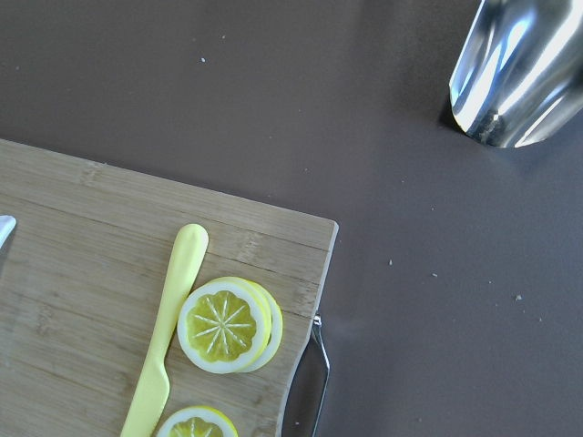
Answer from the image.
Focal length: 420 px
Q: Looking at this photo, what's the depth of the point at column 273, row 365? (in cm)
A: 27.1 cm
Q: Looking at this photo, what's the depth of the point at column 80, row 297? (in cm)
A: 30.0 cm
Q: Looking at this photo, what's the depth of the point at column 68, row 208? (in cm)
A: 31.2 cm
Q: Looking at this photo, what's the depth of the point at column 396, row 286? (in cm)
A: 28.0 cm
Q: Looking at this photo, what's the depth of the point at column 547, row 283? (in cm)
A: 26.4 cm
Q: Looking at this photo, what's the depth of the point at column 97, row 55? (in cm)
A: 34.4 cm
